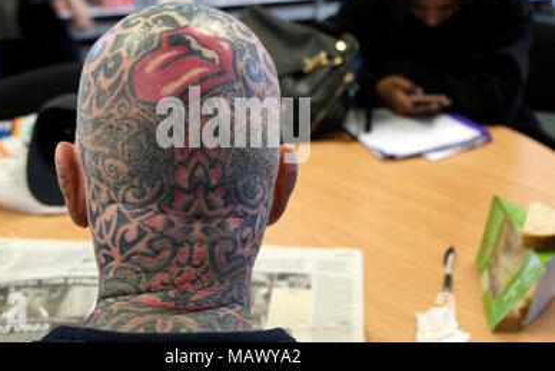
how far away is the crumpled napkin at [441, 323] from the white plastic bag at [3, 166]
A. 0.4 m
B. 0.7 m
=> B
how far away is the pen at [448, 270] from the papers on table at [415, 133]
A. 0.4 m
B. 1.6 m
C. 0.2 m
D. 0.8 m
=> A
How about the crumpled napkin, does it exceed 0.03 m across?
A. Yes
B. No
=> A
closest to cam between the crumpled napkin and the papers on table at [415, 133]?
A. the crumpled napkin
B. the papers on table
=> A
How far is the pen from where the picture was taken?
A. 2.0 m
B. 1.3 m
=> B
